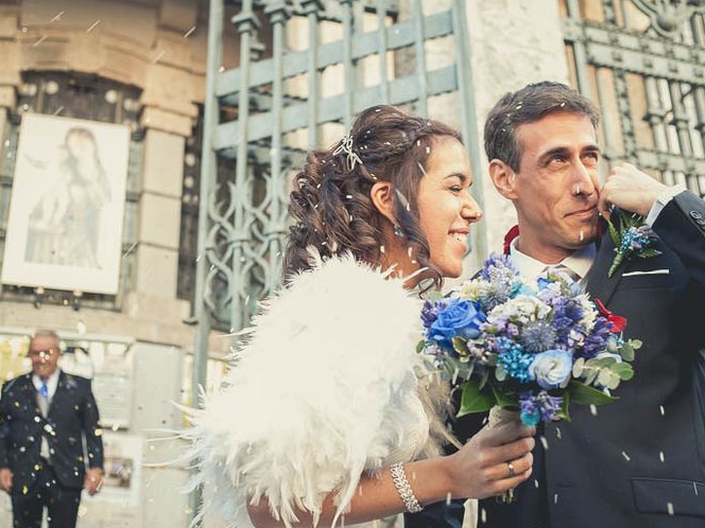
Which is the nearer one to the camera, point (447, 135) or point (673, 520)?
point (673, 520)

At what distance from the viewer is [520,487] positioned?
214cm

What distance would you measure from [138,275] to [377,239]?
7.48m

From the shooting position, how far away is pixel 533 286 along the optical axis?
70.3 inches

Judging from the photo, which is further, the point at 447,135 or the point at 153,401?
the point at 153,401

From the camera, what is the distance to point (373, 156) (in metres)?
2.54

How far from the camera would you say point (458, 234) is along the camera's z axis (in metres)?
2.39

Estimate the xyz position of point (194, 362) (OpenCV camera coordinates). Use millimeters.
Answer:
(-939, 585, 5173)

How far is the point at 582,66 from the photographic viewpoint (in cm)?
606

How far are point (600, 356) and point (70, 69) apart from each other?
9.29 metres

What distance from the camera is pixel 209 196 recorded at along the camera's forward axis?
220 inches

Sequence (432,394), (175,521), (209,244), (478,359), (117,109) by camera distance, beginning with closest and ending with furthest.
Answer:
1. (478,359)
2. (432,394)
3. (209,244)
4. (175,521)
5. (117,109)

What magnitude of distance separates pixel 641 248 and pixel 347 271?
0.77 m

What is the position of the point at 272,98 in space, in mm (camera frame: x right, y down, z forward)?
(-536, -1113, 5771)

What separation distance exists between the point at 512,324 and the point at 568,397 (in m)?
0.18

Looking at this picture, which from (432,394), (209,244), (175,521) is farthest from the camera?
(175,521)

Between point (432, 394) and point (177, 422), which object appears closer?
point (432, 394)

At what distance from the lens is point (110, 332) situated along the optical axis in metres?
9.00

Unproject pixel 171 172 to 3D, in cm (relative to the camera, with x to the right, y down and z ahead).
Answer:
(-210, -107, 1006)

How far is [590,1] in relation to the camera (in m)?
10.2

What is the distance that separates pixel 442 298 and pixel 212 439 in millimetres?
620

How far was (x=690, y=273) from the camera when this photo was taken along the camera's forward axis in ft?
6.95

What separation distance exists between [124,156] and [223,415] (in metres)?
8.23
